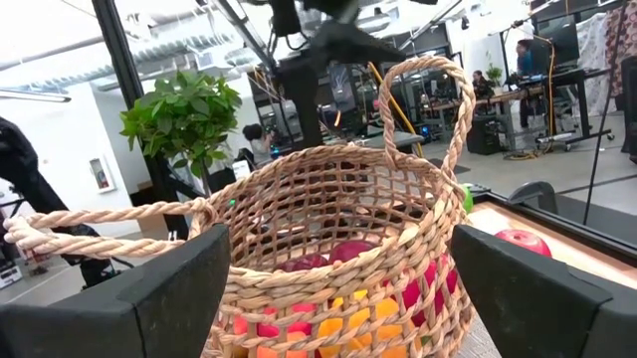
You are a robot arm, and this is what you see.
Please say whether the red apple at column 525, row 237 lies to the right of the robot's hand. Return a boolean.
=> true
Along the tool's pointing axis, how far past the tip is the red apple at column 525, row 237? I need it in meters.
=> 0.26 meters forward.
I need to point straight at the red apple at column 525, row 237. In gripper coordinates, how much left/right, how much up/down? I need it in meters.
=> The gripper should go 0.25 meters right and 0.15 meters down.
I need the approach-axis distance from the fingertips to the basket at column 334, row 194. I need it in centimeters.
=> Around 35 centimeters forward.
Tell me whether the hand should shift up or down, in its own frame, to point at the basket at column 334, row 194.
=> For pointing at the basket at column 334, row 194, the required vertical shift in the gripper frame is down.
